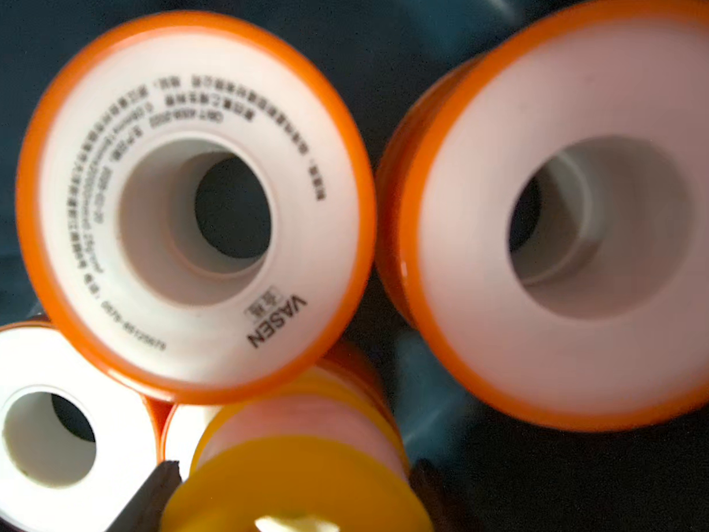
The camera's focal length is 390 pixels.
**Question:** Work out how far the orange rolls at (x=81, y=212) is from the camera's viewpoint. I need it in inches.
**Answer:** 3 inches

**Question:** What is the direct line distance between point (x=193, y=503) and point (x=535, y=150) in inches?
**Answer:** 3 inches

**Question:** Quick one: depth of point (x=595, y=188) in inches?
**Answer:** 4 inches

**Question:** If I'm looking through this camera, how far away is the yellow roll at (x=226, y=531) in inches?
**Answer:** 3 inches

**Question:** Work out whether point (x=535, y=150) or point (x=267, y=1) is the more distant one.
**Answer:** Point (x=267, y=1)

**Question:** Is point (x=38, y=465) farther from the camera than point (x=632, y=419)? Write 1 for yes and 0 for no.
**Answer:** 1

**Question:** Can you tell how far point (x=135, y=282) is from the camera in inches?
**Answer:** 3 inches

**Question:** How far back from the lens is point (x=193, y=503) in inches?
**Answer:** 3 inches

